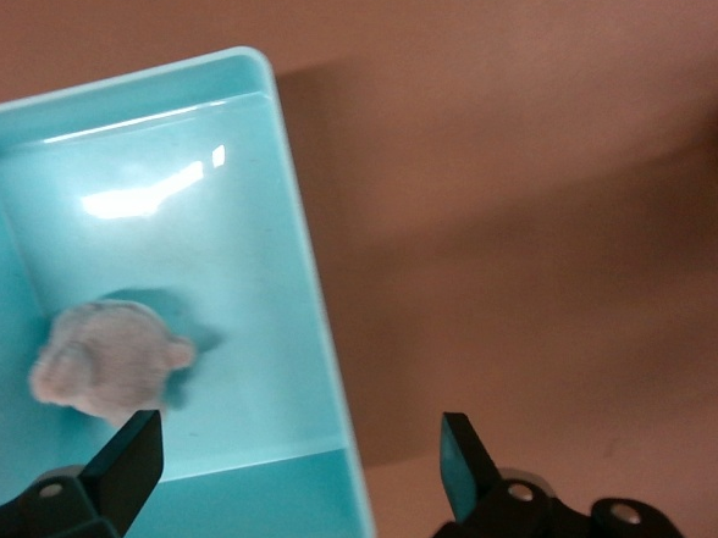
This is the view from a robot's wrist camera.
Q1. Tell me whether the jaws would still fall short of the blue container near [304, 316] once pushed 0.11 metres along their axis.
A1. Yes.

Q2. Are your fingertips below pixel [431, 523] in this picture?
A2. No.

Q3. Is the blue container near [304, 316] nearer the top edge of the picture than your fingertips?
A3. Yes.

